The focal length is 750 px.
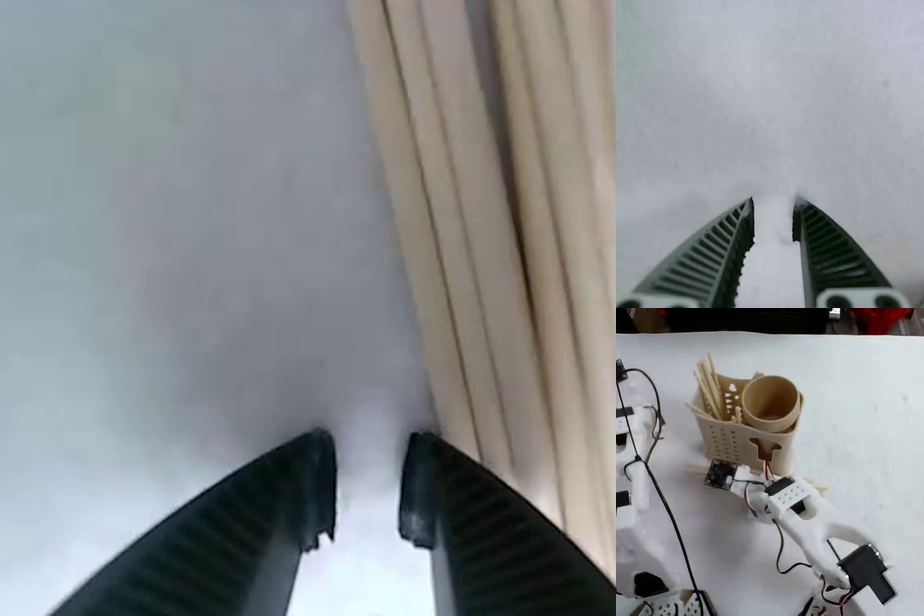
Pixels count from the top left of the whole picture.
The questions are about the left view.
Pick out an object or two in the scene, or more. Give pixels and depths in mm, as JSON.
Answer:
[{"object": "white worktop", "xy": [75, 179], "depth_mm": 137}]

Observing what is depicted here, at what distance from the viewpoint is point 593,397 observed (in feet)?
0.443

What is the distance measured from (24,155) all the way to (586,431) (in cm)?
11.4

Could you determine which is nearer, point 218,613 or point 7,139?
point 218,613

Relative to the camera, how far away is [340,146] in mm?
140

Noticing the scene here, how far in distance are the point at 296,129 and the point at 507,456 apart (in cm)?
7.4

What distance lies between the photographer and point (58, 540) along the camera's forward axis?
6.03 inches

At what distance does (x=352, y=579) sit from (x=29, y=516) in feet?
0.221

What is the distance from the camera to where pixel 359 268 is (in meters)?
0.145

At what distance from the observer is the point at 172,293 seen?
0.471ft

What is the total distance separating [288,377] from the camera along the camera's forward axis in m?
0.149

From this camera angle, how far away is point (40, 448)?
0.149 m

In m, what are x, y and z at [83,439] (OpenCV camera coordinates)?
(-0.044, 0.026, 0.149)

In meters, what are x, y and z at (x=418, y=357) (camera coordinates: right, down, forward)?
(0.022, 0.010, 0.151)

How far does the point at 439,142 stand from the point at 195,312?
56mm

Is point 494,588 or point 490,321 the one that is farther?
point 490,321

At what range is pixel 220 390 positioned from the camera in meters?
0.149
